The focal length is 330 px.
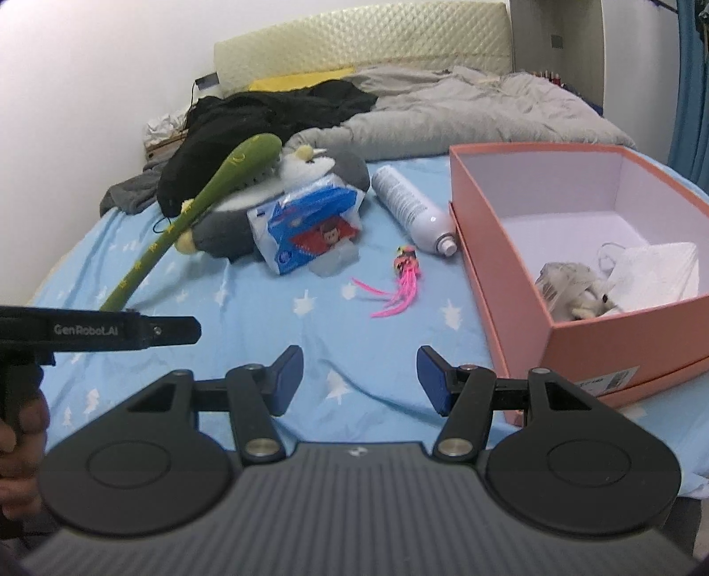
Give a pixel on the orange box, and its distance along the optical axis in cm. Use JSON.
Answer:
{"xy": [500, 248], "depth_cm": 23.8}

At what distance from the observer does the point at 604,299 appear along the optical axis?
0.254m

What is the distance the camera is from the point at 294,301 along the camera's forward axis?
387 millimetres

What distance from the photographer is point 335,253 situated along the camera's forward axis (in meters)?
0.443

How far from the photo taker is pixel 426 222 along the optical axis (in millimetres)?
402

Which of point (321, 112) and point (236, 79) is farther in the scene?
point (236, 79)

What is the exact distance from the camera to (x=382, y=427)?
0.243 m

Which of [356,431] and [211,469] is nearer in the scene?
[211,469]

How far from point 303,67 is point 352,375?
191.2cm

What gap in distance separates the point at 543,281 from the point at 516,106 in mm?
786

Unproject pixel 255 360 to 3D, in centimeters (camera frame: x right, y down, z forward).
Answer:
(-10.9, 8.8, 32.0)

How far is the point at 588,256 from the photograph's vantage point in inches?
14.21

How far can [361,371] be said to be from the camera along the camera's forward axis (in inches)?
11.41

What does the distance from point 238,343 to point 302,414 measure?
128mm

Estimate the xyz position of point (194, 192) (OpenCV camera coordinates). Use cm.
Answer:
(-37.7, -18.7, 66.8)

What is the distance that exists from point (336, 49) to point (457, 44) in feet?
2.303

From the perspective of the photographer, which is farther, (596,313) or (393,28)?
(393,28)

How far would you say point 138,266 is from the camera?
396 mm
